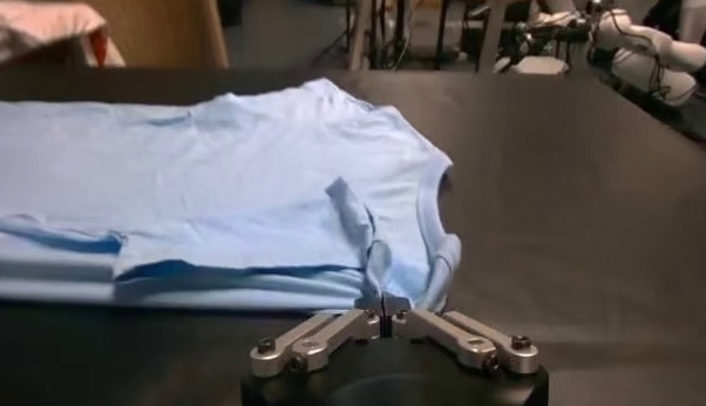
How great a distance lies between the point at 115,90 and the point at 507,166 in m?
0.484

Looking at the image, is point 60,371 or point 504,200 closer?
point 60,371

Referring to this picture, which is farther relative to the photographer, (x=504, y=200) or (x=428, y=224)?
(x=504, y=200)

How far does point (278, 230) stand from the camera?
0.919ft

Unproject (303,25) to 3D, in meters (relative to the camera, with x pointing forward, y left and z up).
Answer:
(4.181, 0.535, 1.909)

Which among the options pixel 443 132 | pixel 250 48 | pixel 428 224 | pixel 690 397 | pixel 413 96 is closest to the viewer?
pixel 690 397

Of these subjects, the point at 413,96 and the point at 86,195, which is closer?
the point at 86,195

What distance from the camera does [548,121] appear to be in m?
0.448

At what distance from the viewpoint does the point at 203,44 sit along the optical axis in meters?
1.914

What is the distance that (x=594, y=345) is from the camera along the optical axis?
0.692 feet

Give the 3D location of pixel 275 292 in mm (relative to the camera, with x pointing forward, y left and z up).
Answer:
(251, 51, -58)

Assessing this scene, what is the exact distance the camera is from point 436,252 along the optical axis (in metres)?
0.264

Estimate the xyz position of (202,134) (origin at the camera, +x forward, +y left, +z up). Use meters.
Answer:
(0.399, 0.154, 0.070)

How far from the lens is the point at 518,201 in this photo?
322 millimetres

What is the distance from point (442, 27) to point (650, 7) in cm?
209.9

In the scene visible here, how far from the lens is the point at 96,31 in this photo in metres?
1.156

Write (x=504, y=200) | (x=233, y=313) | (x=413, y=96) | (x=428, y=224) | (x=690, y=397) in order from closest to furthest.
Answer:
(x=690, y=397) < (x=233, y=313) < (x=428, y=224) < (x=504, y=200) < (x=413, y=96)

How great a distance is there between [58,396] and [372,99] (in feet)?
1.340

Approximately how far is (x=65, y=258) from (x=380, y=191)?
0.744 feet

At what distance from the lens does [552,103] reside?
1.607 ft

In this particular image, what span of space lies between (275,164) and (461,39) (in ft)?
12.241

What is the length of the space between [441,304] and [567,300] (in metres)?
0.078

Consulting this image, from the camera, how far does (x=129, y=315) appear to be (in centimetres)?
25.0
